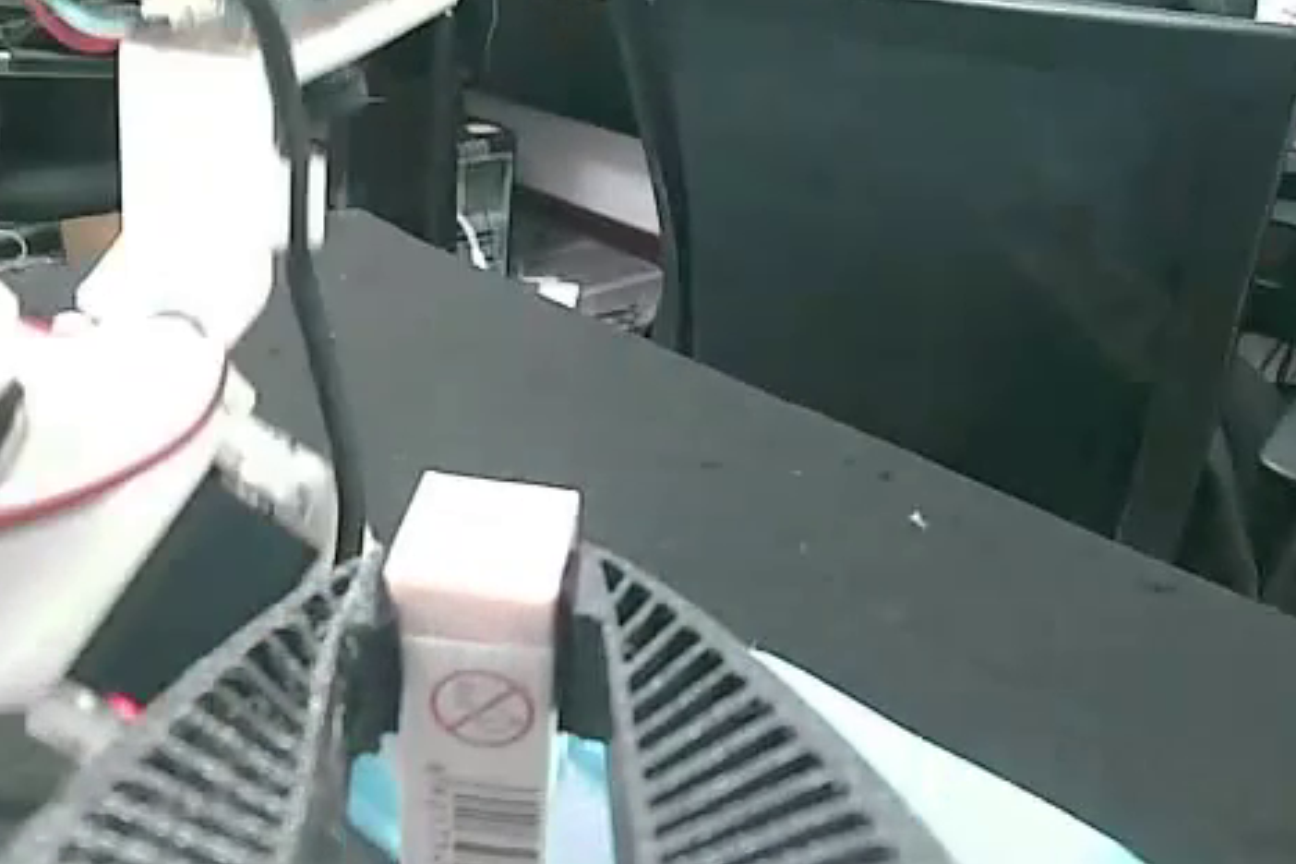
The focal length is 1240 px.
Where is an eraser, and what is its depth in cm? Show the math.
Location: (480, 771)
Opposite edges: (401, 727), (555, 739)
Size in the image = √((555 - 401)² + (739 - 727)²) = 154 px
True size ≈ 1.6 cm
Depth = focal length · true size / size in the image = 1240 · 1.6 / 154 = 12.9 cm
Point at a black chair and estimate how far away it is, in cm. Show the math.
Location: (956, 247)
Opposite edges: (663, 213), (1245, 295)
Size in the image = √((1245 - 663)² + (295 - 213)²) = 588 px
True size ≈ 35.2 cm
Depth = focal length · true size / size in the image = 1240 · 35.2 / 588 = 74.2 cm
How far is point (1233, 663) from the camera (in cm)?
40.8
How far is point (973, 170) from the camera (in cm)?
68.3
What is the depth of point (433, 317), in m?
0.591
